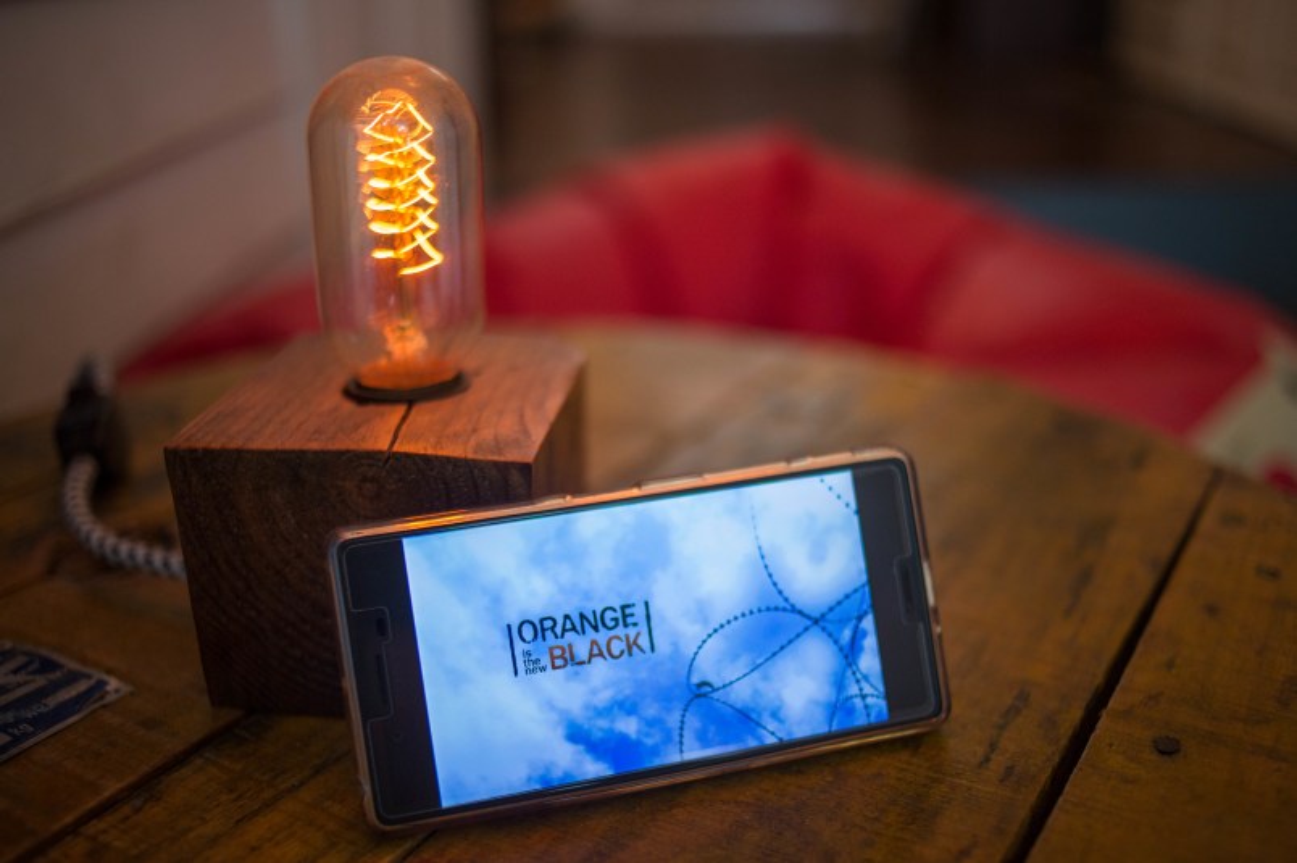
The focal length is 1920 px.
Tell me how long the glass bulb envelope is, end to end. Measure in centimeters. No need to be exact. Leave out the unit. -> 9
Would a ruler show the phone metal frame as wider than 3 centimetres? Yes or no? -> Yes.
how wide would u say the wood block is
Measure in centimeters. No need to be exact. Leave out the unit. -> 9
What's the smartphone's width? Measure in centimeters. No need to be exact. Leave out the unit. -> 7
